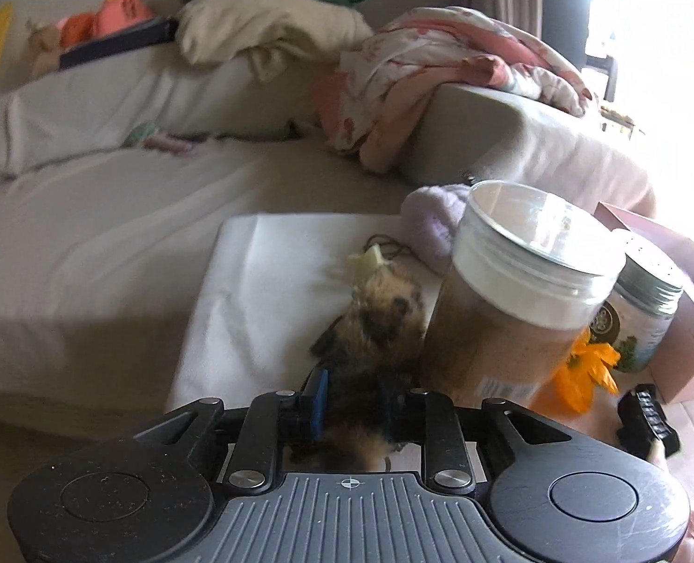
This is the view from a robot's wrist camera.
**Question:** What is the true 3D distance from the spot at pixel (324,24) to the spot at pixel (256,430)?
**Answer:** Measured point to point, the spot at pixel (324,24) and the spot at pixel (256,430) are 81.4 centimetres apart.

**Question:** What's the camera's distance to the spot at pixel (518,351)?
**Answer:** The spot at pixel (518,351) is at a depth of 12.3 centimetres.

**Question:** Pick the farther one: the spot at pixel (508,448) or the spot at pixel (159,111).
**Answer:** Between the spot at pixel (508,448) and the spot at pixel (159,111), the object deeper in the scene is the spot at pixel (159,111).

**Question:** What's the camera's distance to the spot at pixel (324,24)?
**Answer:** The scene depth at the spot at pixel (324,24) is 62.0 centimetres.

